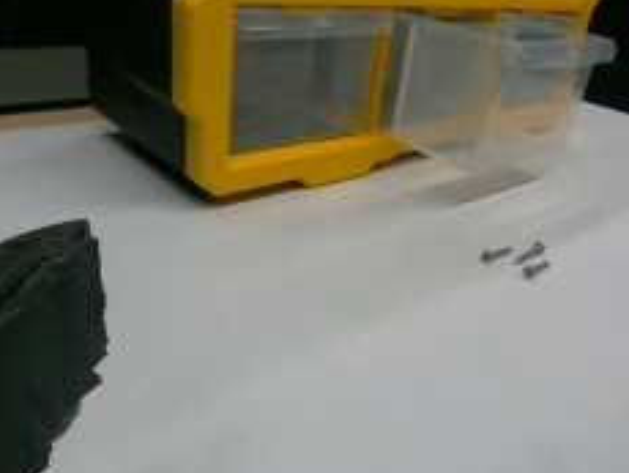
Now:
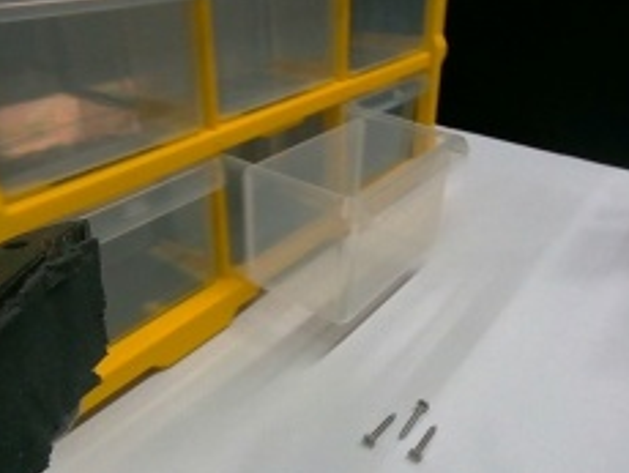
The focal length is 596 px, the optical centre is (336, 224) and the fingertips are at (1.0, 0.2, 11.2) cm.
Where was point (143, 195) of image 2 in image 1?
[329, 14]
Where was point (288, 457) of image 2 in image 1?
[411, 253]
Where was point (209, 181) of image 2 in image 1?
[380, 26]
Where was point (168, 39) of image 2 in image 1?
out of view
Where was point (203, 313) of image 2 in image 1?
[347, 149]
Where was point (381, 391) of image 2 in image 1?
[501, 235]
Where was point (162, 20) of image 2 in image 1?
out of view
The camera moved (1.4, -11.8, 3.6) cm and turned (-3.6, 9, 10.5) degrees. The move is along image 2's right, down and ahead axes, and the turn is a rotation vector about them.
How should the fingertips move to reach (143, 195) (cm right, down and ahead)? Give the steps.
Match in image 1: (329, 14)
Lens distortion: small
With the camera's turn undone = (329, 14) rotated by (3.6, -9, -10.5) degrees = (190, -20)
Disparity in y = -20 - 195 = -215 px
Pixels from centre = -20 - 224 = -244 px
Depth = (focal length * move down - pixels from centre * move ahead) / disparity = (596 * (-11.8) - (-244) * 3.6) / (-215) = (-7032.8 - (-878.4)) / (-215) = -6154.4 / (-215) = 28.6 cm
Right of the camera = (x - centre x) * depth / focal length = (143 - 336) * 28.6 / 596 = -9.3 cm
Down from the camera = (y - centre y) * depth / focal length = (195 - 224) * 28.6 / 596 = -1.4 cm
From the fingertips = (right, down, depth) - fingertips = (-9.3, -1.4, 28.6) - (1.0, 0.2, 11.2) = (-10.3, -1.6, 17.4) cm
If I closed now, would that point be between the fingertips? no
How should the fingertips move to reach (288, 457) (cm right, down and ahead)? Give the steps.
Match in image 1: (411, 253)
Lens distortion: small
With the camera's turn undone = (411, 253) rotated by (3.6, -9, -10.5) degrees = (318, 210)
Disparity in y = 210 - 457 = -247 px
Pixels from centre = 210 - 224 = -14 px
Depth = (focal length * move down - pixels from centre * move ahead) / disparity = (596 * (-11.8) - (-14) * 3.6) / (-247) = (-7032.8 - (-50.4)) / (-247) = -6982.4 / (-247) = 28.3 cm
Right of the camera = (x - centre x) * depth / focal length = (288 - 336) * 28.3 / 596 = -2.3 cm
Down from the camera = (y - centre y) * depth / focal length = (457 - 224) * 28.3 / 596 = 11.1 cm
From the fingertips = (right, down, depth) - fingertips = (-2.3, 11.1, 28.3) - (1.0, 0.2, 11.2) = (-3.3, 10.9, 17.1) cm
If I closed now, would that point be between the fingertips? no
